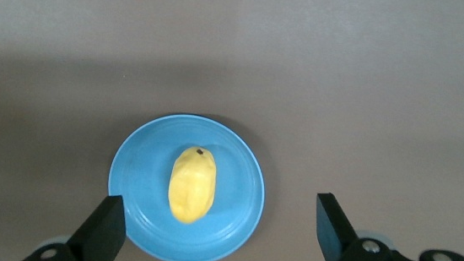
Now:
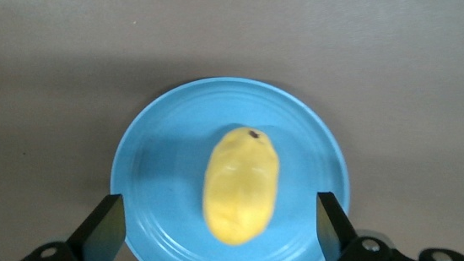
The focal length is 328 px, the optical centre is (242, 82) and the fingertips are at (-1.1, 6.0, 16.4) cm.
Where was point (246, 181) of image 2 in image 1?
[193, 182]
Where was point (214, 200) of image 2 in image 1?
[174, 193]
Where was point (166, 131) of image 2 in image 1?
[146, 147]
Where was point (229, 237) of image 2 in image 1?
[183, 218]
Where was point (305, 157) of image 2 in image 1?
[238, 165]
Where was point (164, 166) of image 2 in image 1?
[145, 170]
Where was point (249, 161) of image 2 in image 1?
[195, 169]
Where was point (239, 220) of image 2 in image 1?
[188, 207]
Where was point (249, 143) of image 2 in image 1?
[196, 157]
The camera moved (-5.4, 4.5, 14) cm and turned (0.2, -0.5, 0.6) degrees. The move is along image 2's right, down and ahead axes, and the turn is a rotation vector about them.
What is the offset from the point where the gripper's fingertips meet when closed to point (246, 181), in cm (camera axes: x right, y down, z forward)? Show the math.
Match in image 1: (193, 182)
Lens distortion: small
Without the rotation = (193, 182) rotated by (-0.2, 0.5, -0.6) degrees = (197, 184)
Shift in x = 197 - 246 = -49 px
Pixels from centre = 197 - 242 = -45 px
Depth = (focal length × move right - pixels from centre × move ahead) / shift = (328 × (-5.4) - (-45) × 14) / (-49) = (-1771.2 - (-630)) / (-49) = -1141.2 / (-49) = 23.3 cm
Right of the camera = (x - centre x) × depth / focal length = (246 - 242) × 23.3 / 328 = 0.3 cm
Down from the camera = (y - centre y) × depth / focal length = (181 - 82) × 23.3 / 328 = 7.0 cm
From the fingertips = (right, down, depth) - fingertips = (0.3, 7.0, 23.3) - (-1.1, 6.0, 16.4) = (1.4, 1.0, 6.9) cm
Would the fingertips close on that exact spot? no
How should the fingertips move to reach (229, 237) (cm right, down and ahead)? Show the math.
Match in image 1: (183, 218)
Lens distortion: small
Without the rotation = (183, 218) rotated by (-0.2, 0.5, -0.6) degrees = (187, 220)
Shift in x = 187 - 229 = -42 px
Pixels from centre = 187 - 242 = -55 px
Depth = (focal length × move right - pixels from centre × move ahead) / shift = (328 × (-5.4) - (-55) × 14) / (-42) = (-1771.2 - (-770)) / (-42) = -1001.2 / (-42) = 23.8 cm
Right of the camera ≈ -0.9 cm
Down from the camera ≈ 11.4 cm
From the fingertips = (right, down, depth) - fingertips = (-0.9, 11.4, 23.8) - (-1.1, 6.0, 16.4) = (0.2, 5.4, 7.4) cm
Would the fingertips close on that exact spot? no
